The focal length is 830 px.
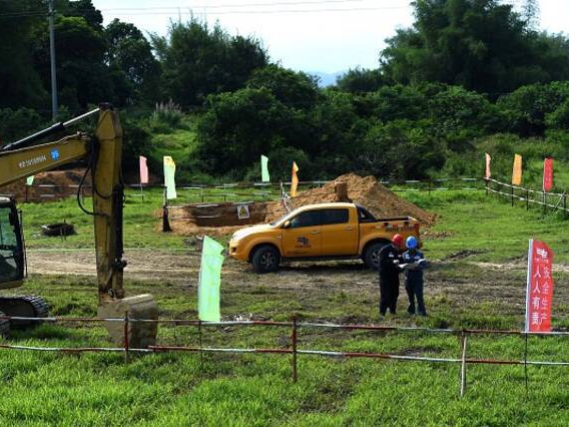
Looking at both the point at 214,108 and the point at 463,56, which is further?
the point at 463,56

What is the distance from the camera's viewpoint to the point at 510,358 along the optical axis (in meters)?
11.5

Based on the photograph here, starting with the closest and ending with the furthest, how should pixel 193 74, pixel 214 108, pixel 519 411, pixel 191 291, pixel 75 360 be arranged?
pixel 519 411
pixel 75 360
pixel 191 291
pixel 214 108
pixel 193 74

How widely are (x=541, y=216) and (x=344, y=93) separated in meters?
32.8

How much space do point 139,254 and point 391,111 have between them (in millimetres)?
38629

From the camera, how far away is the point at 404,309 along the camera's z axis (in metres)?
15.5

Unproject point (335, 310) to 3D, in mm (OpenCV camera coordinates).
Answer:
(950, 1815, 15499)

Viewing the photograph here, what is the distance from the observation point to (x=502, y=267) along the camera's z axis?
20.9 m

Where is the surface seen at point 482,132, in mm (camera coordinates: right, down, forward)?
(13859, -5649, 57827)

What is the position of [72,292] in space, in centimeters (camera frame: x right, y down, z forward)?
(-466, 173, 1816)

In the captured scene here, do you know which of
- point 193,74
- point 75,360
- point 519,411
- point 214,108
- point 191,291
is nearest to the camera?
point 519,411

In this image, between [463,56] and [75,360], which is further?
[463,56]

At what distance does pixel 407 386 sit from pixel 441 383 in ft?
1.55

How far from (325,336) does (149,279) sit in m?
7.71

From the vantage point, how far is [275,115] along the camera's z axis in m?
48.1

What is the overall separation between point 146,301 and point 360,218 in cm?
960

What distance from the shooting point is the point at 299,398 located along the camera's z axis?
9.97 m

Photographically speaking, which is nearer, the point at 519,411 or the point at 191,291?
the point at 519,411

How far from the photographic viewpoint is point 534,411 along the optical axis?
30.7ft

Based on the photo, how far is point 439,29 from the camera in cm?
7811

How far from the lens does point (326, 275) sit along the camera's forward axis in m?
20.8

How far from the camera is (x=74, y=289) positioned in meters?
18.6

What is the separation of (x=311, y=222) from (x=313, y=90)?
33.6 metres
